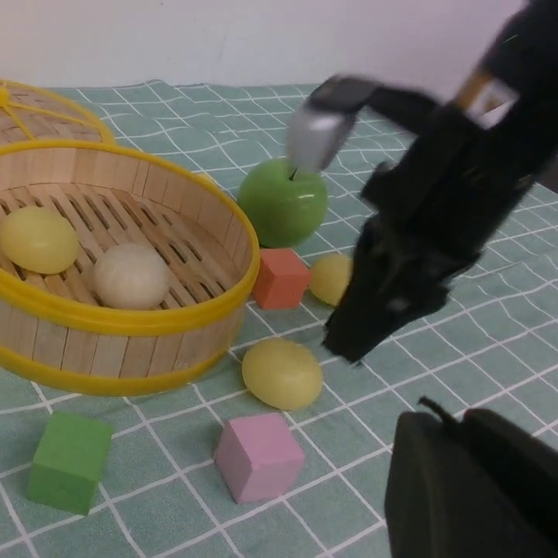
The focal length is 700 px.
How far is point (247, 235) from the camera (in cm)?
51.1
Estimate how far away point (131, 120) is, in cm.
79.6
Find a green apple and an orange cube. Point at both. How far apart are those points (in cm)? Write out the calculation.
Green apple: at (282, 202), depth ≈ 60.1 cm
Orange cube: at (285, 276), depth ≈ 53.9 cm
Offset in the image plane ≈ 6.5 cm
Depth offset = 60.1 − 53.9 = 6.2 cm
Distance = √(offset in the image plane² + depth offset²) = √(6.5² + 6.2²) = 9.0 cm
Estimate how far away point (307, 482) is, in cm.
41.5
